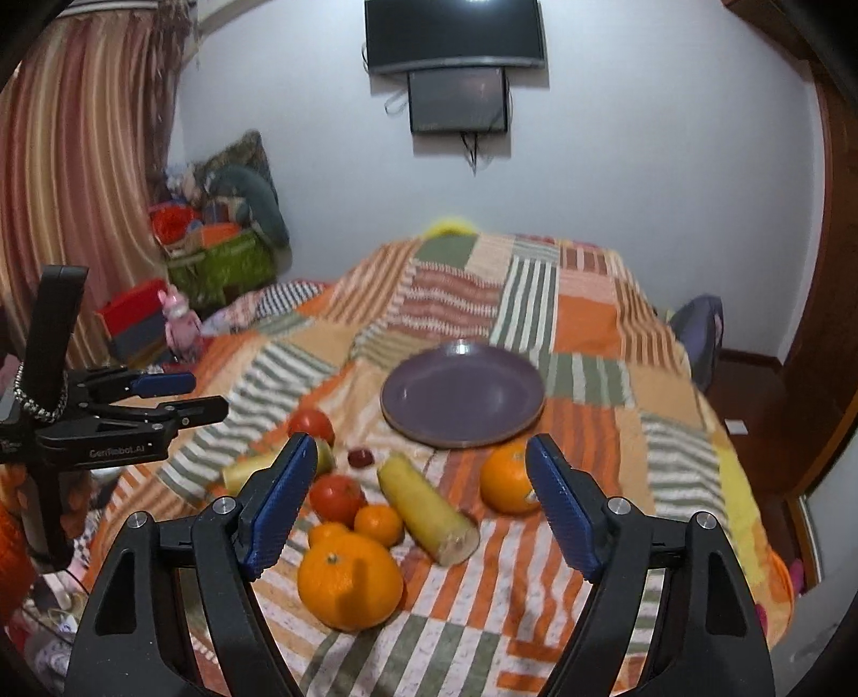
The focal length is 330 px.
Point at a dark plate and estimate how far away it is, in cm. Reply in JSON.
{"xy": [460, 393], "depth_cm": 39.3}
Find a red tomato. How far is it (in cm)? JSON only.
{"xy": [311, 422], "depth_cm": 32.7}
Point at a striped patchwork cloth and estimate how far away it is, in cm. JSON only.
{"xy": [489, 623], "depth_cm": 15.4}
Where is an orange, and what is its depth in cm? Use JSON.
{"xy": [349, 579], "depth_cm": 15.3}
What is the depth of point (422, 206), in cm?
137.0
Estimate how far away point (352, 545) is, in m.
0.175
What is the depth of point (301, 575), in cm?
15.9
